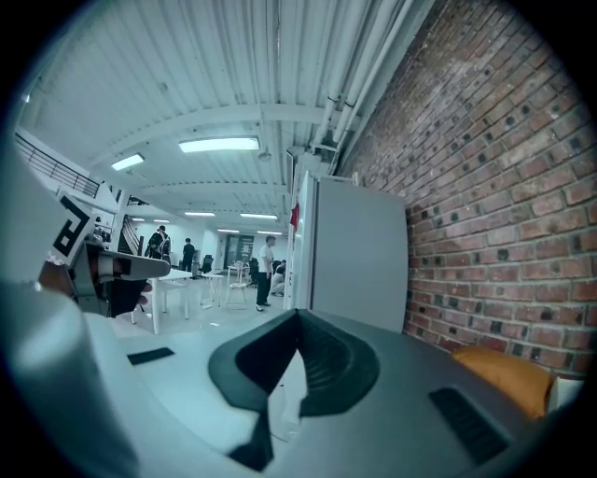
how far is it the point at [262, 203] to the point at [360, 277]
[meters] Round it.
Around 3.8m.
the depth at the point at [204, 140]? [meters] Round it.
Around 1.4m.
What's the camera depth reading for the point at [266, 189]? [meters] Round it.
Around 3.2m.
